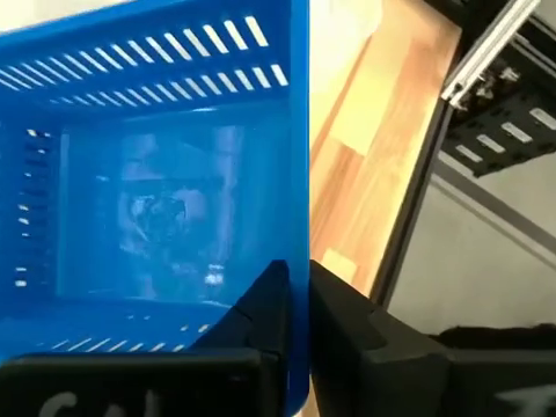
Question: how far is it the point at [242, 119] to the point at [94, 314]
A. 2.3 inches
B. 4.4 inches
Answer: B.

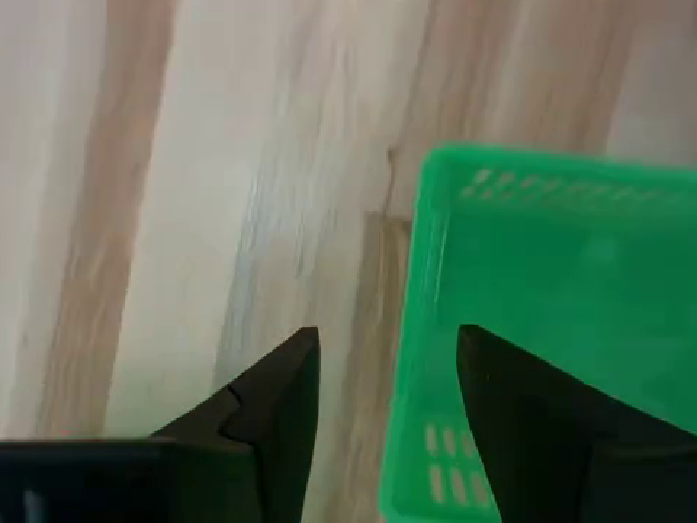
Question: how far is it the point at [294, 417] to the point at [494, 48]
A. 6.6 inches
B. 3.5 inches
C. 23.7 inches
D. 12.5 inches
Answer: A.

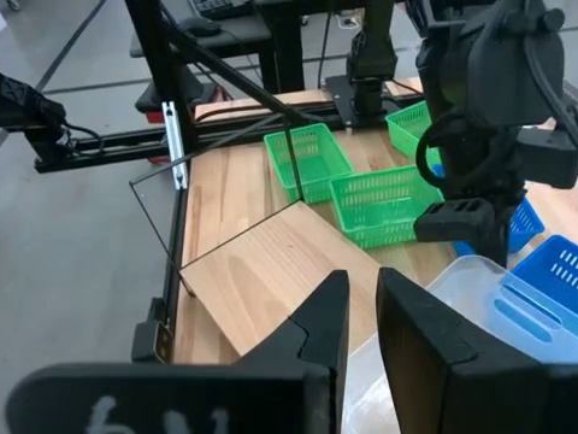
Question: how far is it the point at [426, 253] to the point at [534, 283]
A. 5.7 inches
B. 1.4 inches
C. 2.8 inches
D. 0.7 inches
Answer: A.

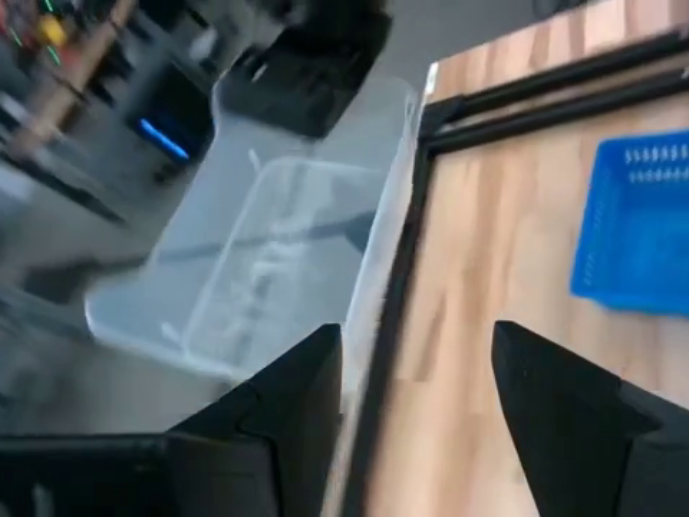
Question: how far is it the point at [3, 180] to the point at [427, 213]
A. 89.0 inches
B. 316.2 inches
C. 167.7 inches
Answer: C.

